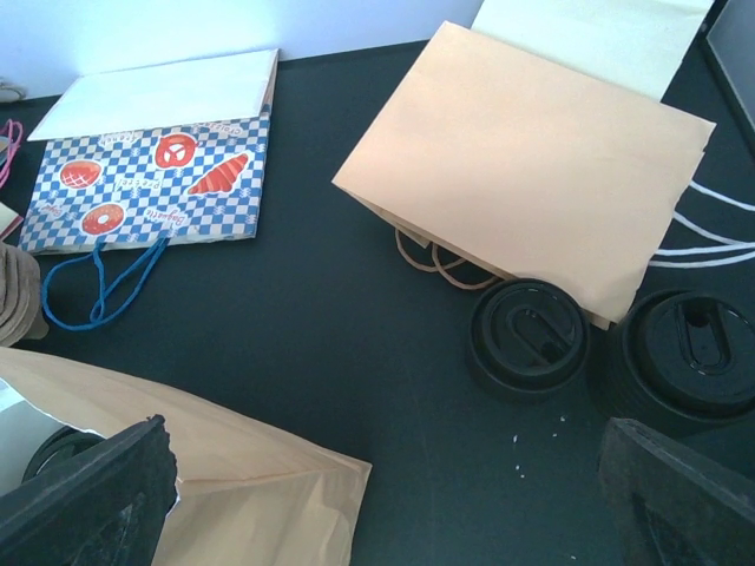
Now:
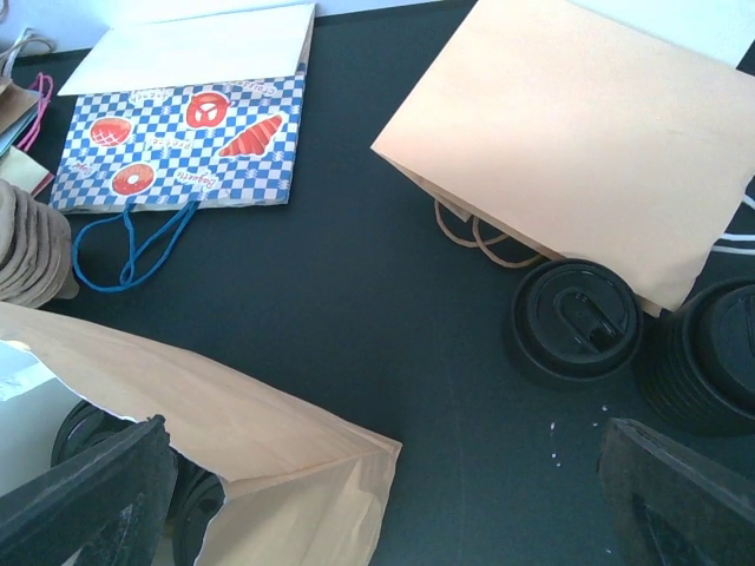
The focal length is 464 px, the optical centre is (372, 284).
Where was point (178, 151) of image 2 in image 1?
[148, 191]
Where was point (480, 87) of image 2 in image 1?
[432, 123]
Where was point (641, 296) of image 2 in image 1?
[588, 310]
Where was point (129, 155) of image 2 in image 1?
[99, 195]
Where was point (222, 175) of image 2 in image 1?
[191, 212]
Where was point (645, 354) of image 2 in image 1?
[595, 364]
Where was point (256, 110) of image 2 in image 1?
[223, 149]
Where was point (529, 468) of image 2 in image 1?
[494, 481]
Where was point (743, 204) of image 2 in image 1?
[674, 221]
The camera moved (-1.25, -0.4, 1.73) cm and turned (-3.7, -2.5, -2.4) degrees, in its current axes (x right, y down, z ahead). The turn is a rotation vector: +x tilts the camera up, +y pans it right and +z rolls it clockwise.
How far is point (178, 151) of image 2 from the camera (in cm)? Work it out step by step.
Same point in image 1: (148, 191)
Lens distortion: small
Without the rotation = (148, 191) rotated by (3.7, 2.5, 2.4) degrees = (174, 153)
Parallax in x = 174 - 178 = -4 px, too small to triangulate
Depth ≈ 49.0 cm
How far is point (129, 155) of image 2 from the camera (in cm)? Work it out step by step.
Same point in image 1: (99, 195)
Lens distortion: small
Without the rotation = (99, 195) rotated by (3.7, 2.5, 2.4) degrees = (126, 155)
Parallax in x = 126 - 129 = -3 px, too small to triangulate
Depth ≈ 50.1 cm
